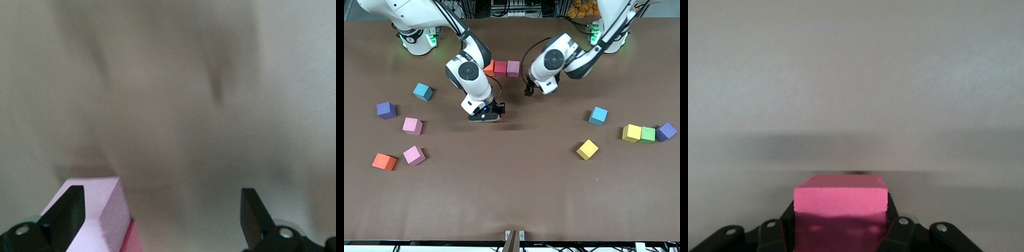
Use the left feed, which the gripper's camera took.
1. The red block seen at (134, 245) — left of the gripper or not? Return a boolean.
true
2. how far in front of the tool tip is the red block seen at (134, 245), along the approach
approximately 4.8 in
